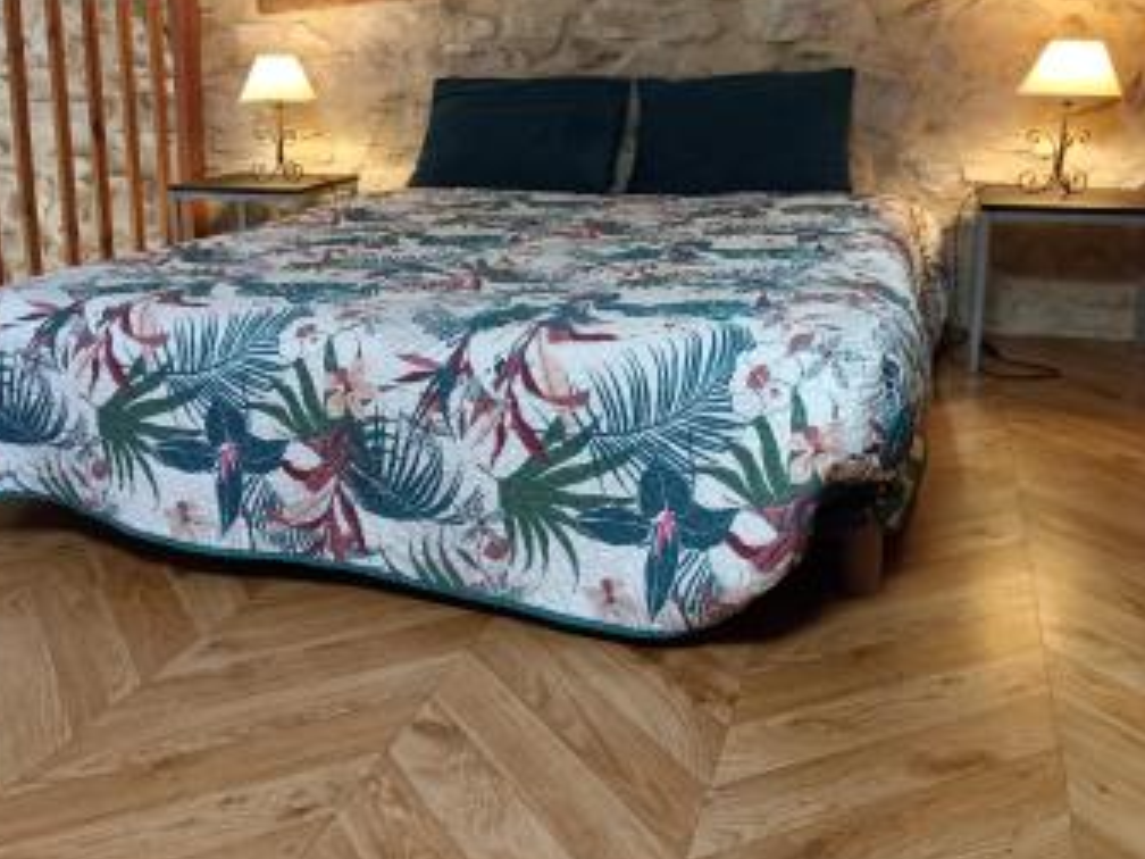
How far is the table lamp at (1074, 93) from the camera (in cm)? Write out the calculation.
Edges: (1102, 39), (1038, 186)
True size: about 41.2 cm
Size in pixels = sqrt((1102 - 1038)^2 + (186 - 39)^2) = 160 px
Focal length: about 1190 px
Distance from the camera = focal length * true size / size in pixels = 1190 * 41.2 / 160 = 306.4 cm
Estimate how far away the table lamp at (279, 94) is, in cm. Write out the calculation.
Edges: (249, 67), (297, 172)
True size: about 37.3 cm
Size in pixels = sqrt((297 - 249)^2 + (172 - 67)^2) = 115 px
Distance from the camera = focal length * true size / size in pixels = 1190 * 37.3 / 115 = 386.0 cm
